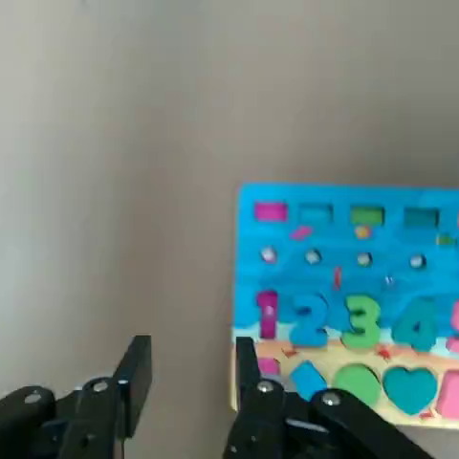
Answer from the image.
Horizontally, the gripper falls on this side of the green circle in the photo: left
Direction to move the gripper sideways, toward the teal heart: right.
Gripper direction (vertical, image) to get away from the green circle: up.
